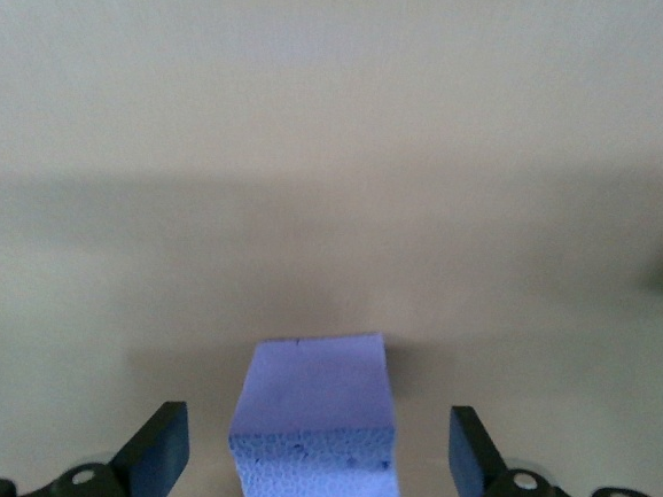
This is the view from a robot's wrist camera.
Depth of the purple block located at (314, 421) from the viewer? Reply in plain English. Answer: The purple block located at (314, 421) is at a depth of 16.0 cm.
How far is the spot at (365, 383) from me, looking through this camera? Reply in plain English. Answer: Looking through the camera, the spot at (365, 383) is about 17.8 cm away.
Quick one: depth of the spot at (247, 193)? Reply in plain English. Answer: The spot at (247, 193) is at a depth of 19.2 cm.
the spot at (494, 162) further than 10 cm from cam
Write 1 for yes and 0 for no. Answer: 1
